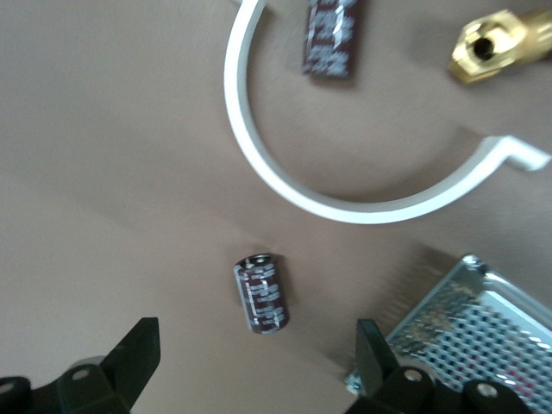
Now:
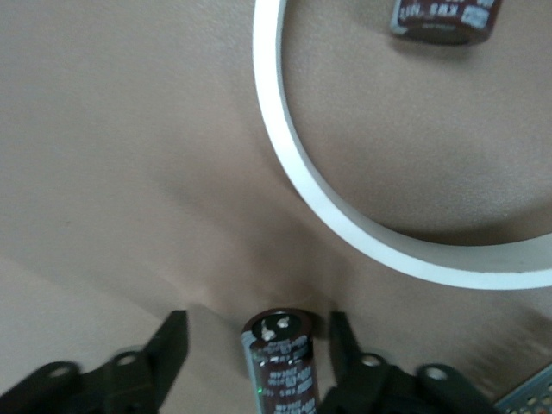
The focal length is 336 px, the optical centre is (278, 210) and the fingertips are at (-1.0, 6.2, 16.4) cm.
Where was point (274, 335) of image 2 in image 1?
[253, 265]
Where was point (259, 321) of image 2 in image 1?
[245, 260]
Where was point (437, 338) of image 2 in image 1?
[365, 268]
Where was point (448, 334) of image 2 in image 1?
[372, 264]
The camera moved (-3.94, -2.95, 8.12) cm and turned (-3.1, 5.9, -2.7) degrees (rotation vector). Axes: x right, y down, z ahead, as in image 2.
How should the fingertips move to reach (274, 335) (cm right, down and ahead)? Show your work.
In image 1: (253, 265)
Lens distortion: small
Without the rotation = (253, 265) rotated by (3.1, -5.9, 2.7) degrees = (216, 245)
Parallax in y = 245 - 335 = -90 px
Pixels from centre = 245 - 210 = 35 px
Depth = (focal length · move down - pixels from centre · move ahead) / parallax = (336 · (-2.95) - 35 · 8.12) / (-90) = (-991.2 - 284.2) / (-90) = -1275.4 / (-90) = 14.2 cm
Right of the camera = (x - centre x) · depth / focal length = (274 - 278) · 14.2 / 336 = -0.2 cm
Down from the camera = (y - centre y) · depth / focal length = (335 - 210) · 14.2 / 336 = 5.3 cm
Offset = (right, down, depth) - fingertips = (-0.2, 5.3, 14.2) - (-1.0, 6.2, 16.4) = (0.8, -0.9, -2.2) cm
Between the fingers? maybe
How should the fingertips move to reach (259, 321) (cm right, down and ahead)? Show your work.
In image 1: (245, 260)
Lens distortion: small
Without the rotation = (245, 260) rotated by (3.1, -5.9, 2.7) degrees = (208, 240)
Parallax in y = 240 - 321 = -81 px
Pixels from centre = 240 - 210 = 30 px
Depth = (focal length · move down - pixels from centre · move ahead) / parallax = (336 · (-2.95) - 30 · 8.12) / (-81) = (-991.2 - 243.6) / (-81) = -1234.8 / (-81) = 15.2 cm
Right of the camera = (x - centre x) · depth / focal length = (259 - 278) · 15.2 / 336 = -0.9 cm
Down from the camera = (y - centre y) · depth / focal length = (321 - 210) · 15.2 / 336 = 5.0 cm
Offset = (right, down, depth) - fingertips = (-0.9, 5.0, 15.2) - (-1.0, 6.2, 16.4) = (0.1, -1.2, -1.2) cm
Between the fingers? maybe
